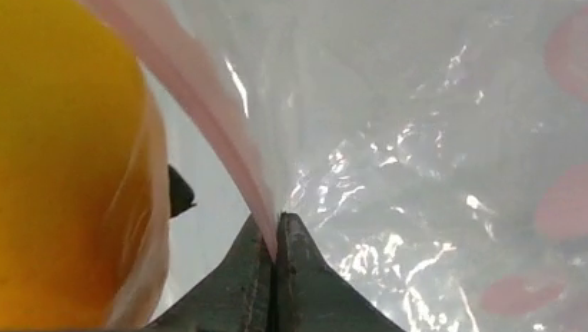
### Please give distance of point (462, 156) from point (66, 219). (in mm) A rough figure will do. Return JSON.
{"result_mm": 301}

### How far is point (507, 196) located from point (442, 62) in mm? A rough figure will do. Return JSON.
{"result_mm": 85}

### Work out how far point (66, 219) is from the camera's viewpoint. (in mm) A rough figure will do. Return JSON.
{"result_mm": 85}

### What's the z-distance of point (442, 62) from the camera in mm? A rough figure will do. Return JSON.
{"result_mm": 358}

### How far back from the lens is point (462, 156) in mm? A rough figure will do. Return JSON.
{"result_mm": 357}

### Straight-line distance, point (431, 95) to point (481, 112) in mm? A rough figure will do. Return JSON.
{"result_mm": 30}

